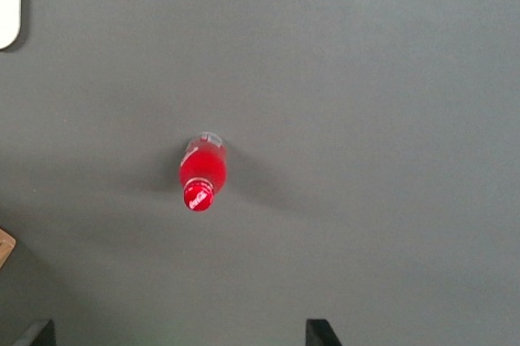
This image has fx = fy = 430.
Query: How far forward, along the gripper's axis, is the small red coke bottle from the tips of the jaws?
Result: 11.0 inches
Query: what is distance of the cap to the camera
Result: 15.2 inches
Query: How far above or below the gripper's pointing line does the small red coke bottle sit in the in-hand camera?
Result: Up by 1.4 inches
